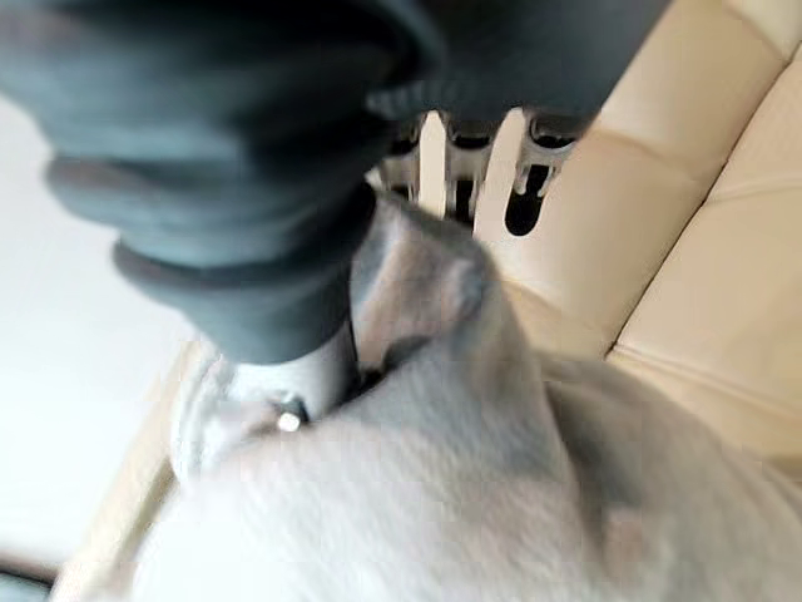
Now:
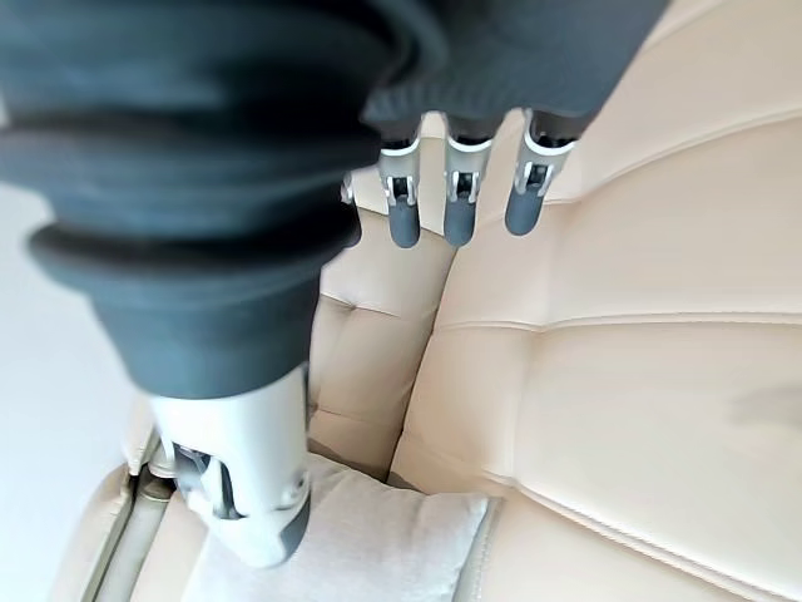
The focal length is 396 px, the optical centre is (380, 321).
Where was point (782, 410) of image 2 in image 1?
out of view
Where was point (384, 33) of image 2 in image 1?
on the gripper
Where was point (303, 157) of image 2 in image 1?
on the gripper
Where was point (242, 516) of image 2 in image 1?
on the gripper
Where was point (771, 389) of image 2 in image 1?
out of view
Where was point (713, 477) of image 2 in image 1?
out of view
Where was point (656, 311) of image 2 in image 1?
out of view
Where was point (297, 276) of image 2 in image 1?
on the gripper
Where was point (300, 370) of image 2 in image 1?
on the gripper
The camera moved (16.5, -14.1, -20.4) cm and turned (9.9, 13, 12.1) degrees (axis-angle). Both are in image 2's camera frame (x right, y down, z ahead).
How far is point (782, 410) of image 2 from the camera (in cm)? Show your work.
Same point in image 1: out of view, so can't triangulate
Depth by eye ~ 30.9 cm
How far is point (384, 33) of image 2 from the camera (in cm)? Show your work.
Same point in image 1: it moves with the camera, so can't triangulate
Depth by eye ~ 5.4 cm
